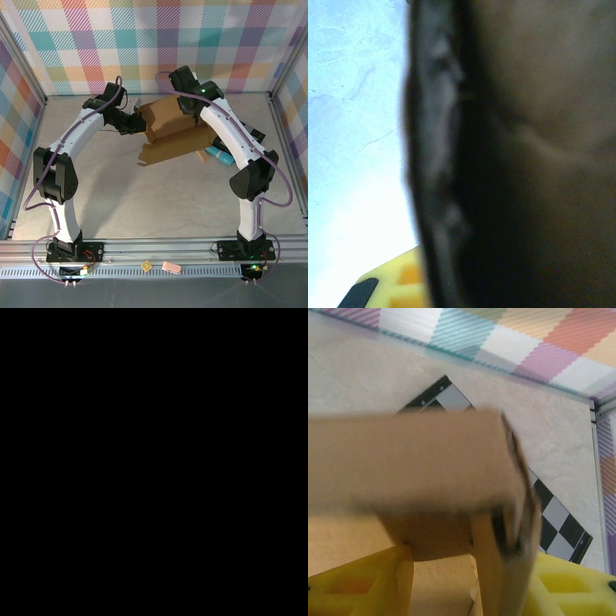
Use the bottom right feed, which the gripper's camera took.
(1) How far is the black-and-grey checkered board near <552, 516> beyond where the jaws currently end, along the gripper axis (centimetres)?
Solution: 25.0 centimetres
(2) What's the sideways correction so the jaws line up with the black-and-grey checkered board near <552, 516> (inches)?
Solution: 6.0 inches to the right
